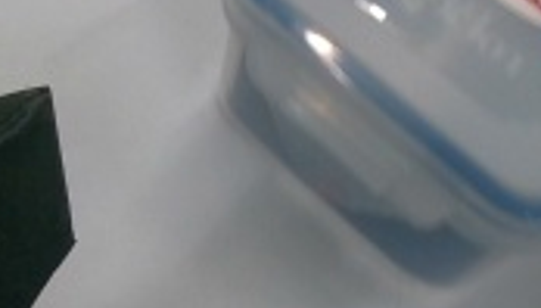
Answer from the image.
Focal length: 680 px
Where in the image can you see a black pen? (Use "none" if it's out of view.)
none
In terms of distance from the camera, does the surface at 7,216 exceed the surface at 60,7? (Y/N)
N
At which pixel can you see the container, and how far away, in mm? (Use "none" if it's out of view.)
480,20, 139mm
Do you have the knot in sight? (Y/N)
N
